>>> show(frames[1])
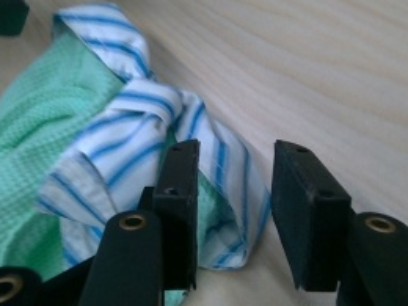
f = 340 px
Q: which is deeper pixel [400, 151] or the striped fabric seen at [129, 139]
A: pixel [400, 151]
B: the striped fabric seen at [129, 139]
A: A
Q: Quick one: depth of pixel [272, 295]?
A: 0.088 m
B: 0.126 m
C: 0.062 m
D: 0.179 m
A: B
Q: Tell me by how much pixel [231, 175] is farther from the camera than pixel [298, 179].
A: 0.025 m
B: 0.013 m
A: A
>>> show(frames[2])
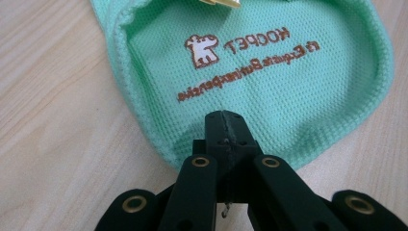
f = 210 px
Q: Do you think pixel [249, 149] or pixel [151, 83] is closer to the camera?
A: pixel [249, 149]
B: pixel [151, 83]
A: A
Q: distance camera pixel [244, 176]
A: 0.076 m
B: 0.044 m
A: A
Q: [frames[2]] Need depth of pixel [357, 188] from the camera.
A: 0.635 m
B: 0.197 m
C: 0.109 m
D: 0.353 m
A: C
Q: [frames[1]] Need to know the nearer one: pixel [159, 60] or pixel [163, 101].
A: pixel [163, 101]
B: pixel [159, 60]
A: A
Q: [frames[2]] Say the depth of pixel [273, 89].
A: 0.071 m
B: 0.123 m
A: B
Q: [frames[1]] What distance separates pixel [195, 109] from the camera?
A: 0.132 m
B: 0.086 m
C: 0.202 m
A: A
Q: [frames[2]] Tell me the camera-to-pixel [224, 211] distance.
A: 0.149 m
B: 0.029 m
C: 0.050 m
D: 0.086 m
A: D
